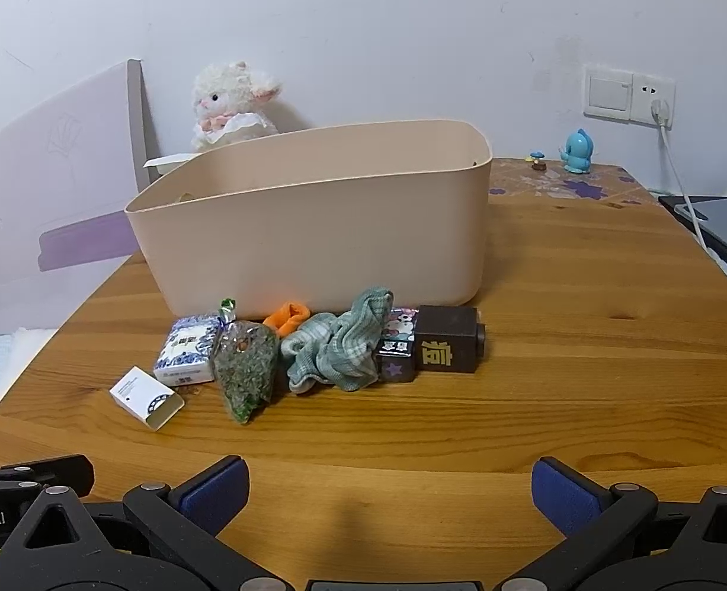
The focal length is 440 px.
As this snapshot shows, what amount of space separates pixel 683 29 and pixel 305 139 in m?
0.679

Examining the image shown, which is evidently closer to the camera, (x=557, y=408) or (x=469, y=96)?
(x=557, y=408)

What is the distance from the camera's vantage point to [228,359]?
29.8 cm

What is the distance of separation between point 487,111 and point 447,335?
0.546 m

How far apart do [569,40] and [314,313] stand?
0.621 m

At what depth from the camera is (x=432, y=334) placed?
281 millimetres

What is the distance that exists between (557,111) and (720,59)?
1.179 feet

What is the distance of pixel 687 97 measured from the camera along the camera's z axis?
1.877 feet

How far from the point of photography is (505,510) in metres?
0.198

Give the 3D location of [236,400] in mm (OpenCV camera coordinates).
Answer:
(-86, 68, 283)

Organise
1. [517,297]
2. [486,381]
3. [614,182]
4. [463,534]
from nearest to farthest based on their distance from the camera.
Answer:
1. [463,534]
2. [486,381]
3. [517,297]
4. [614,182]

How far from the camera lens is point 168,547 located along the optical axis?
0.062 metres

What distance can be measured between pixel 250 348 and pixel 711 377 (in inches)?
13.12

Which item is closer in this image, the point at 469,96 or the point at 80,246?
the point at 469,96

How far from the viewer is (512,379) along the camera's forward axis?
27.8 centimetres

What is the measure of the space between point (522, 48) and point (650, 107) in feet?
0.809

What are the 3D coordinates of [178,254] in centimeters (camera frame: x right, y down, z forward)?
(-15.1, -3.6, 33.8)

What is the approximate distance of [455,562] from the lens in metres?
0.178

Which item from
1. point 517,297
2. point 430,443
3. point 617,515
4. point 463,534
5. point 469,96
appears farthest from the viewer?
point 469,96

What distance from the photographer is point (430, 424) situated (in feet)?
0.841

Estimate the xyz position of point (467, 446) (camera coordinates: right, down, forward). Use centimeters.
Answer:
(5.9, 8.6, 23.8)

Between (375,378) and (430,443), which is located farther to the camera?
(375,378)

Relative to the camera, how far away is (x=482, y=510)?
200mm
